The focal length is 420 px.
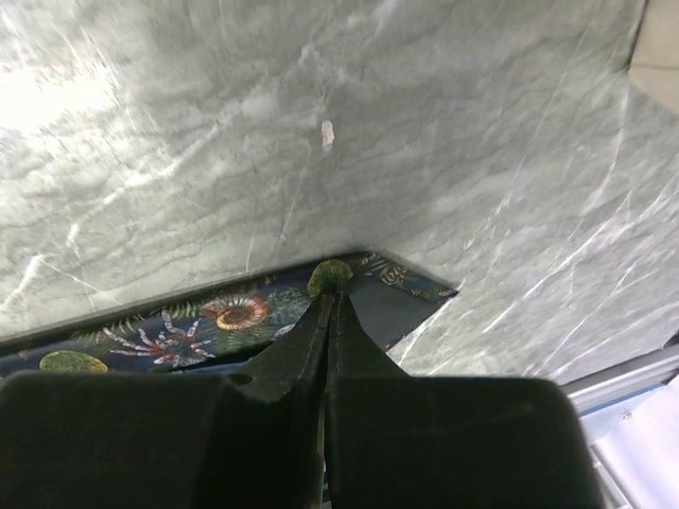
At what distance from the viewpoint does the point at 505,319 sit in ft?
0.72

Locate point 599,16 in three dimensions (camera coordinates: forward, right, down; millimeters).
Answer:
(110, 67, -63)

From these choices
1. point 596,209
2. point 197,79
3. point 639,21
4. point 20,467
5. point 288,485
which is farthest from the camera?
point 596,209

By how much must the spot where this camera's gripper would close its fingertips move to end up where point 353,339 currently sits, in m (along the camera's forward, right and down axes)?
(-0.049, 0.007, 0.002)

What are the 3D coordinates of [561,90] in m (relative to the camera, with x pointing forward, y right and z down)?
(0.124, 0.064, -0.048)

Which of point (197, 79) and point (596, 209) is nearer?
point (197, 79)

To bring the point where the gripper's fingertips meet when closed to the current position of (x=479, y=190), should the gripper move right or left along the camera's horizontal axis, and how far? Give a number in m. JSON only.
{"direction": "right", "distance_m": 0.051}

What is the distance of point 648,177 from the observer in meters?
0.17

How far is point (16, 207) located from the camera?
99 millimetres

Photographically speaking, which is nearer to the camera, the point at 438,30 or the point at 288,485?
the point at 288,485

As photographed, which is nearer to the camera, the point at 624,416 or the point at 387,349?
the point at 387,349

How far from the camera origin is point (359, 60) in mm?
99

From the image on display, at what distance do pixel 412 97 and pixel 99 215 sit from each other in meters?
0.09

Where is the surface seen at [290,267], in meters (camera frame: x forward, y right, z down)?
(0.142, -0.019, 0.005)

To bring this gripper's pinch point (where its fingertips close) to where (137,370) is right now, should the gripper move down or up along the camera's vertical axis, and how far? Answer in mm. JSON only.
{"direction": "down", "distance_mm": 24}

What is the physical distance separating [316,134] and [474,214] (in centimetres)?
7.2

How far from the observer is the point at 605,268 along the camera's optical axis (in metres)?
0.21

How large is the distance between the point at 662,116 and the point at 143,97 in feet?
0.54

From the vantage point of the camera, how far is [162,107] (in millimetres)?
93

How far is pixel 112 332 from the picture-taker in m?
0.13

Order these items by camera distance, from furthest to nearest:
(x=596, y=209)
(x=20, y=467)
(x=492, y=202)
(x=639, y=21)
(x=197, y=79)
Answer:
(x=596, y=209) > (x=492, y=202) > (x=639, y=21) > (x=197, y=79) > (x=20, y=467)

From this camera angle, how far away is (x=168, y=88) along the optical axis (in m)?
0.09

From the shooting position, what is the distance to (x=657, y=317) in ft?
0.96

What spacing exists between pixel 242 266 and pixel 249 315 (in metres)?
0.02

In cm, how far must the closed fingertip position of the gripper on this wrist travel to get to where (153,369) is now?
6.9

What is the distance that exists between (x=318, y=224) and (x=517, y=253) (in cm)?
9.5

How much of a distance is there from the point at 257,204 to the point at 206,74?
0.04 metres
